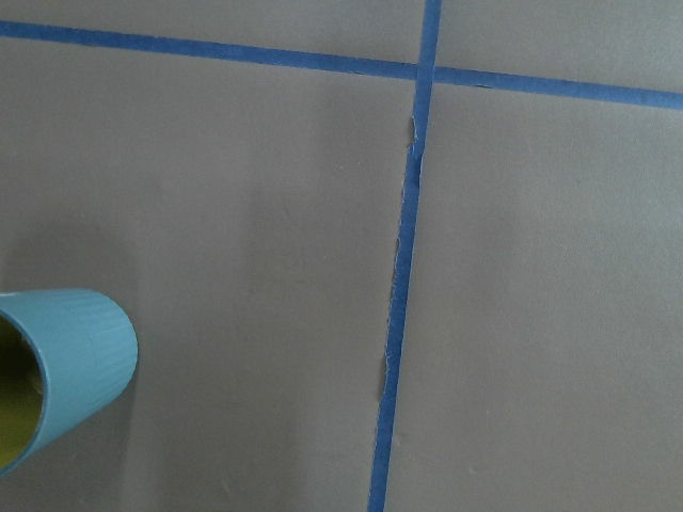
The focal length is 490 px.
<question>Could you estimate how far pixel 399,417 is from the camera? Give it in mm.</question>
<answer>310</answer>
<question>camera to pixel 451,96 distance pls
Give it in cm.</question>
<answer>31.0</answer>
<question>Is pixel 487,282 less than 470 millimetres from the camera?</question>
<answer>Yes.</answer>
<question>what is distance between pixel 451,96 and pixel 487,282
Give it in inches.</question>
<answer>4.7</answer>
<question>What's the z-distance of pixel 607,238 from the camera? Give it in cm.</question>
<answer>31.0</answer>
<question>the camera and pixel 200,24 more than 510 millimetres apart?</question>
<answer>No.</answer>
